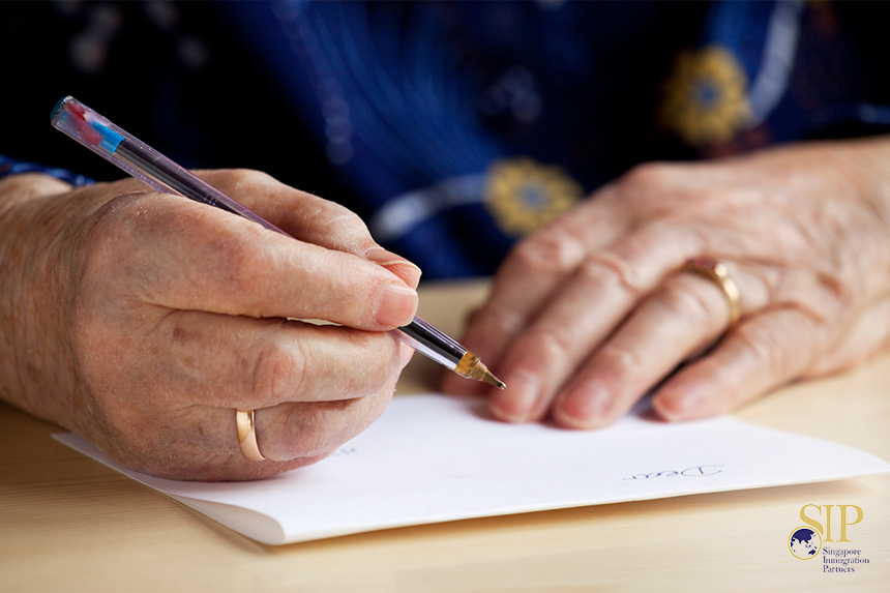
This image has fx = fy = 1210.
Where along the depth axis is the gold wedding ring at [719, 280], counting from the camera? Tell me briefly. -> Estimated at 15.0in.
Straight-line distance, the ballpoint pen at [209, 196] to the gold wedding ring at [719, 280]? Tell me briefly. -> About 6.9in apart.
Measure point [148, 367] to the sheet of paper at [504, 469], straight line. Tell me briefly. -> Straight line: 3.6in.
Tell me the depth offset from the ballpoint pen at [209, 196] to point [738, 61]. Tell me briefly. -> Approximately 10.3in.
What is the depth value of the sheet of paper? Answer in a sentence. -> The camera is 11.8in from the sheet of paper.
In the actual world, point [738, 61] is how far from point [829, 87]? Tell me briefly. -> Straight line: 1.8in.
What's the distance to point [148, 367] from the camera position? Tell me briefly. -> About 10.5in.
